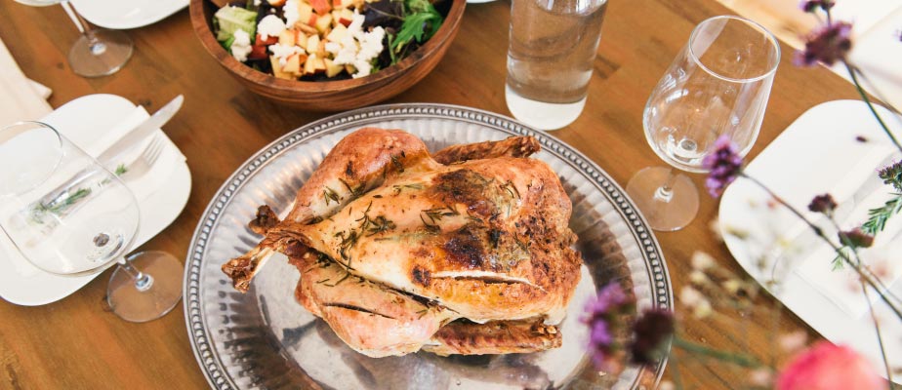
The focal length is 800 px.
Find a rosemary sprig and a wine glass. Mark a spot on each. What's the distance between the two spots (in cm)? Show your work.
Rosemary sprig: pixel (62, 203), depth: about 72.2 cm
Wine glass: pixel (703, 111), depth: about 71.8 cm
Difference in the image plane: about 58.2 cm
Depth difference = 72.2 - 71.8 = 0.4 cm
Total distance = sqrt(difference in the image plane^2 + depth difference^2) = sqrt(58.2^2 + 0.4^2) = 58.2 cm
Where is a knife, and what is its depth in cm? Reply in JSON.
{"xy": [112, 153], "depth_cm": 80.6}
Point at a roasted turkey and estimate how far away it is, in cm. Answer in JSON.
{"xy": [428, 245], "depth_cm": 63.5}
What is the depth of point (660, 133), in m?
0.728
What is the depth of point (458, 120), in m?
0.820
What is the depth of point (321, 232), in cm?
66.3
